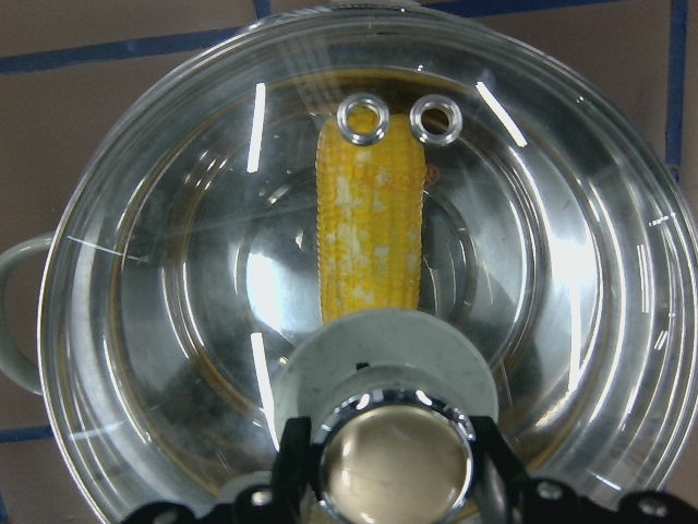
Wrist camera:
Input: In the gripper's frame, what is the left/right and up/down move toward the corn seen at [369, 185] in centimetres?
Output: left: 0.4, up: 8.4
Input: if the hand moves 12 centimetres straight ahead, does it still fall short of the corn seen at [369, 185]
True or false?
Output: False
